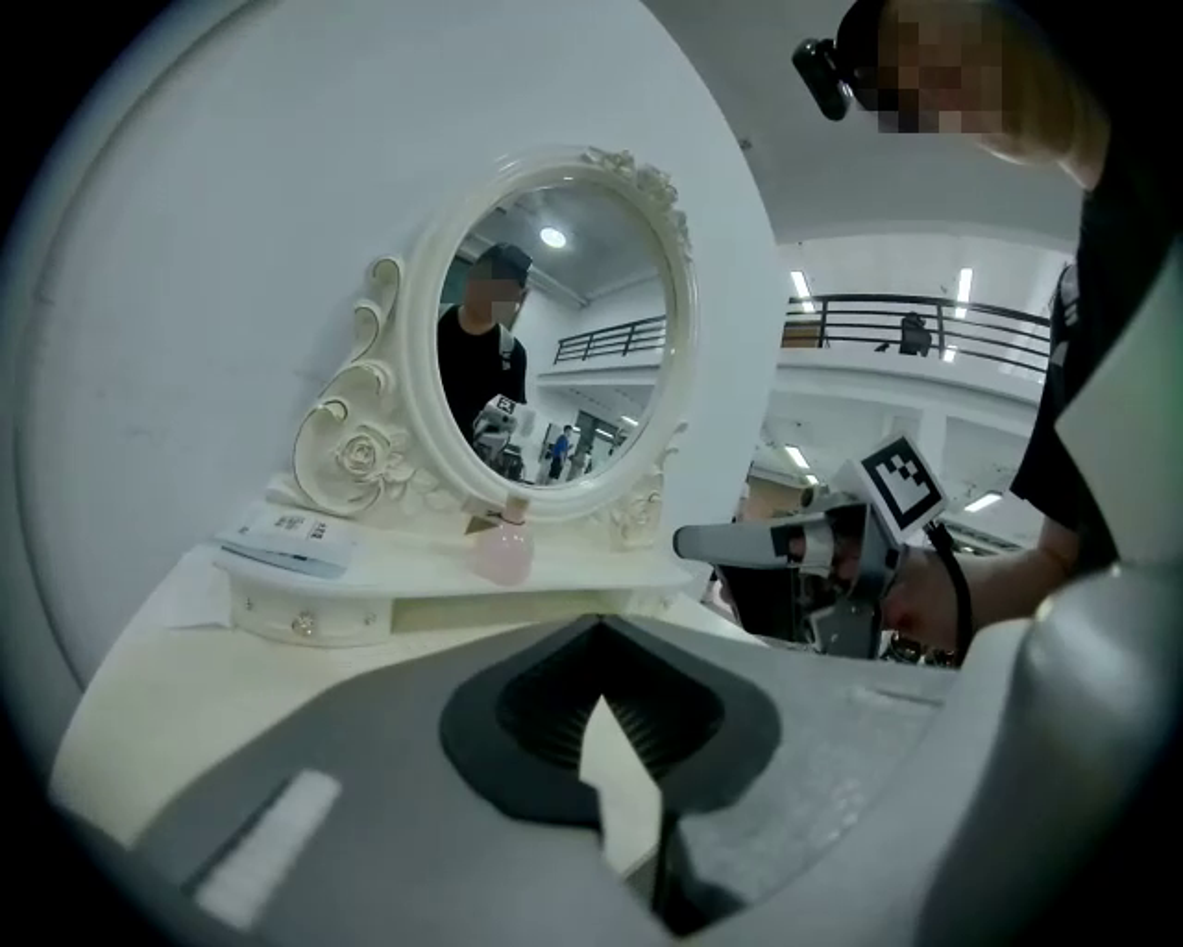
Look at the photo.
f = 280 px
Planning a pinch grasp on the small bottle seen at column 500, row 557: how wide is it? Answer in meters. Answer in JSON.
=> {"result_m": 0.070}
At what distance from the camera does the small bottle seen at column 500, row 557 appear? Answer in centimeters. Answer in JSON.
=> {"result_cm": 31.6}
